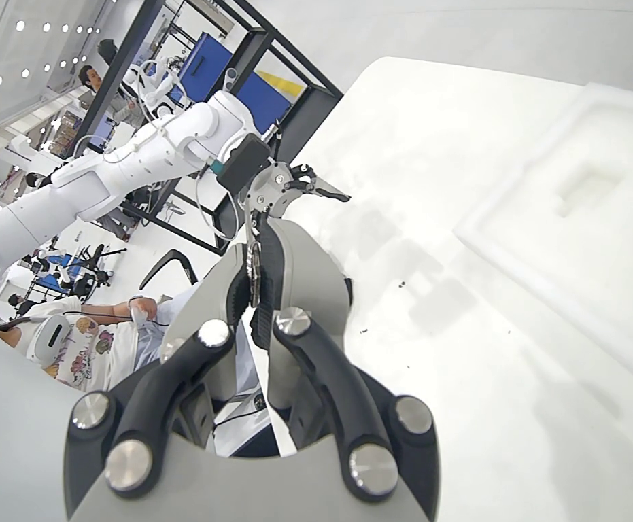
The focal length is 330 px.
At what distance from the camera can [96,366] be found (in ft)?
2.71

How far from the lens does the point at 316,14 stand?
277.5 centimetres

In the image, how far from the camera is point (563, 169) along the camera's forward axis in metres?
0.34

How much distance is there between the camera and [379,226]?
0.53 meters

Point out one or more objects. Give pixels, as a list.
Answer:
- key (251,251)

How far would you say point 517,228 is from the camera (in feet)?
1.15

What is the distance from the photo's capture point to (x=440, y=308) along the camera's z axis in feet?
1.34

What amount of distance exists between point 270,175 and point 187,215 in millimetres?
2888

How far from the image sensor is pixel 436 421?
0.36m

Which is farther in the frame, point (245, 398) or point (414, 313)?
point (245, 398)

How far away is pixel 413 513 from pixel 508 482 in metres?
0.32

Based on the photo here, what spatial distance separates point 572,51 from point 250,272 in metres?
1.45

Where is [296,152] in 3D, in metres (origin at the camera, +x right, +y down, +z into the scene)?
(-0.082, -0.408, 1.206)

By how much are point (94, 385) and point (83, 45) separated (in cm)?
647.0

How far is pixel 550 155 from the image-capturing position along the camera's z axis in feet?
1.17

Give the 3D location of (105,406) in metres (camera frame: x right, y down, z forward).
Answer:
(-0.047, 0.033, 0.067)

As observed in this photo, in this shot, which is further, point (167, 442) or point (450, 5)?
point (450, 5)

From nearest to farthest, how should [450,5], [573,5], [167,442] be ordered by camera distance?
1. [167,442]
2. [573,5]
3. [450,5]
